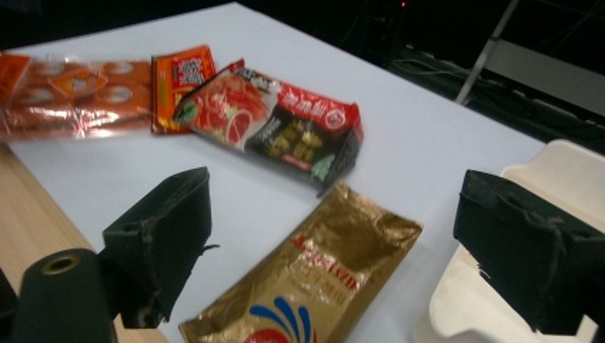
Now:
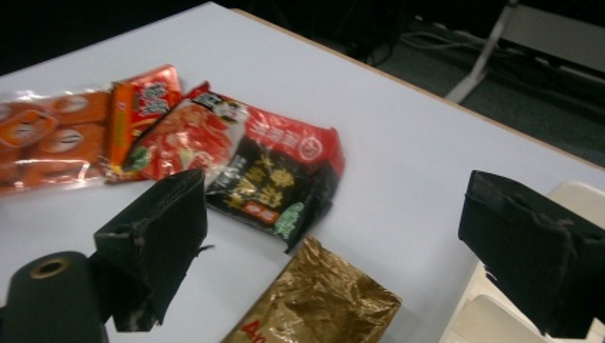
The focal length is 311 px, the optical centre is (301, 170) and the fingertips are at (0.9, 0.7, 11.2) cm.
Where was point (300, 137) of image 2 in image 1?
[326, 109]
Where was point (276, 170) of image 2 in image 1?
[306, 133]
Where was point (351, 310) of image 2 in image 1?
[378, 237]
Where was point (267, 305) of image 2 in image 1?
[311, 225]
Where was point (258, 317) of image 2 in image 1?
[304, 234]
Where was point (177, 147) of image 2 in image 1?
[222, 105]
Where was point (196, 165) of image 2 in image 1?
[240, 119]
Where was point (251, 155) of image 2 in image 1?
[285, 119]
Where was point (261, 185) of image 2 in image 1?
[295, 142]
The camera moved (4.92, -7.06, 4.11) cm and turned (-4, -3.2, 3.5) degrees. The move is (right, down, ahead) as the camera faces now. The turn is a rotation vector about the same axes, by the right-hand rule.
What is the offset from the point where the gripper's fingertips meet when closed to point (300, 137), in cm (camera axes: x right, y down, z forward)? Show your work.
Match in image 1: (326, 109)
Lens distortion: small
Without the rotation = (326, 109) rotated by (4, 3.2, -3.5) degrees = (340, 84)
Disparity in y = 84 - 137 = -53 px
Pixels from centre = 84 - 170 = -86 px
Depth = (focal length * move down - pixels from centre * move ahead) / disparity = (311 * (-7.06) - (-86) * 4.11) / (-53) = (-2195.66 - (-353.46)) / (-53) = -1842.2 / (-53) = 34.8 cm
Right of the camera = (x - centre x) * depth / focal length = (300 - 301) * 34.8 / 311 = -0.1 cm
Down from the camera = (y - centre y) * depth / focal length = (137 - 170) * 34.8 / 311 = -3.7 cm
From the fingertips = (right, down, depth) - fingertips = (-0.1, -3.7, 34.8) - (0.9, 0.7, 11.2) = (-1.0, -4.4, 23.6) cm
Between the fingers? no
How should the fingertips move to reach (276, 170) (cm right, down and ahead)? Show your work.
Match in image 1: (306, 133)
Lens distortion: small
Without the rotation = (306, 133) rotated by (4, 3.2, -3.5) degrees = (321, 110)
Disparity in y = 110 - 170 = -60 px
Pixels from centre = 110 - 170 = -60 px
Depth = (focal length * move down - pixels from centre * move ahead) / disparity = (311 * (-7.06) - (-60) * 4.11) / (-60) = (-2195.66 - (-246.6)) / (-60) = -1949.06 / (-60) = 32.5 cm
Right of the camera = (x - centre x) * depth / focal length = (276 - 301) * 32.5 / 311 = -2.6 cm
Down from the camera = (y - centre y) * depth / focal length = (170 - 170) * 32.5 / 311 = 0.0 cm
From the fingertips = (right, down, depth) - fingertips = (-2.6, 0.0, 32.5) - (0.9, 0.7, 11.2) = (-3.5, -0.7, 21.3) cm
Between the fingers? no
